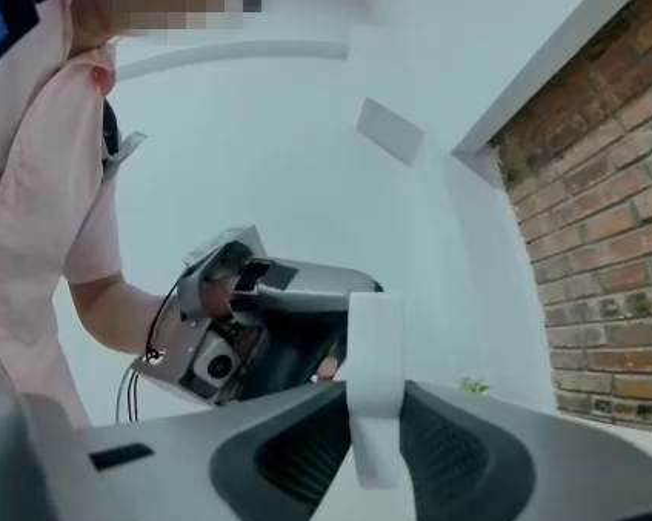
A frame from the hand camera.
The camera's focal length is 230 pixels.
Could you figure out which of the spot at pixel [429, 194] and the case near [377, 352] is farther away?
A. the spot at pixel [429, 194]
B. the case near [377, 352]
A. the spot at pixel [429, 194]
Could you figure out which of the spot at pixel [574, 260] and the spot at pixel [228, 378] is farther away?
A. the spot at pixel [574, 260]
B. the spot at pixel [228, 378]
A. the spot at pixel [574, 260]
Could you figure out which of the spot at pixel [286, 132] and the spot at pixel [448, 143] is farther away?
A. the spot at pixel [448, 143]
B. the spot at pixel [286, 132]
B. the spot at pixel [286, 132]
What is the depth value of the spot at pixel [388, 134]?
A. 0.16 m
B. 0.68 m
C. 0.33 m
B. 0.68 m
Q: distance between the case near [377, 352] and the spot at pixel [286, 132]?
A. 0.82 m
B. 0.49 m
A. 0.82 m
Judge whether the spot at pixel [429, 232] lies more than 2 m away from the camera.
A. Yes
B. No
B. No
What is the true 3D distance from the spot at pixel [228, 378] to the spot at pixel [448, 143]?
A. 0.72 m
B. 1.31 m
A. 0.72 m
